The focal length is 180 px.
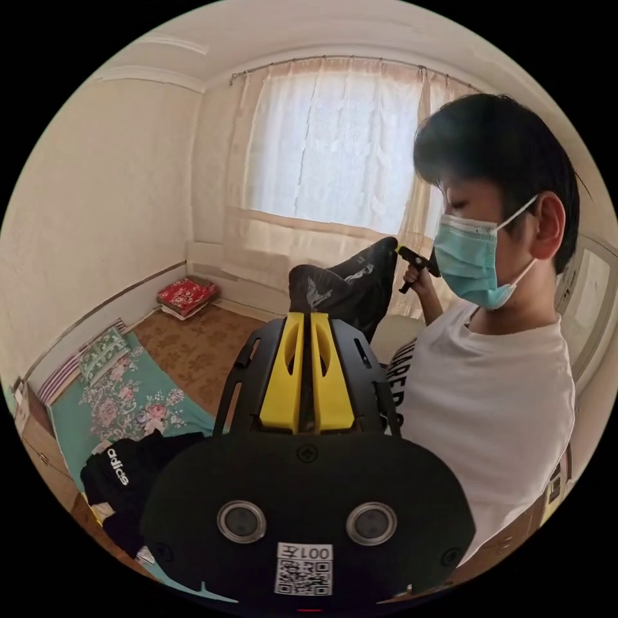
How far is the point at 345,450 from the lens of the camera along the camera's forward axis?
0.155 feet

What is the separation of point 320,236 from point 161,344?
172.0cm

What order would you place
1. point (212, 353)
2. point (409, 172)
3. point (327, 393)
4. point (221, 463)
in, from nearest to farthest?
point (221, 463), point (327, 393), point (409, 172), point (212, 353)

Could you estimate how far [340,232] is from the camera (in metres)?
1.25

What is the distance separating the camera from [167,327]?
59.71 inches

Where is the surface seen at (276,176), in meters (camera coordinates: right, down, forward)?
(-0.284, -1.091, 1.166)

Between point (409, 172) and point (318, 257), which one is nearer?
point (409, 172)

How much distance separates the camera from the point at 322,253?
4.522 ft

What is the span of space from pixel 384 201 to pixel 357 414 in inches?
53.91

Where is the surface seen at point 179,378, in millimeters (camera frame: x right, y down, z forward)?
(-1026, 487, 1124)

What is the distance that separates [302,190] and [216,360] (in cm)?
149.2

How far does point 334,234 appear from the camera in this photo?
4.170 ft

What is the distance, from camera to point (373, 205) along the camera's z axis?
1.09m

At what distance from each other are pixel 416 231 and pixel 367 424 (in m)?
1.39

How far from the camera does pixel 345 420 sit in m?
0.06

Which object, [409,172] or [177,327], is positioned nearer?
[409,172]

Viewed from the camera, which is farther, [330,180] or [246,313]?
[246,313]

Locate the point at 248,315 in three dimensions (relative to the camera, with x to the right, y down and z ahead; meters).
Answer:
(-0.666, 0.009, 1.825)

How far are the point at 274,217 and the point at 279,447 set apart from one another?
1.57m

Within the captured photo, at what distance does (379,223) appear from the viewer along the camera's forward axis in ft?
3.73

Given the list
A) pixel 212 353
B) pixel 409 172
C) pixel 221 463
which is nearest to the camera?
pixel 221 463

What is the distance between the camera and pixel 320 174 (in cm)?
108.6

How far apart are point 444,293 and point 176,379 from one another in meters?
2.19
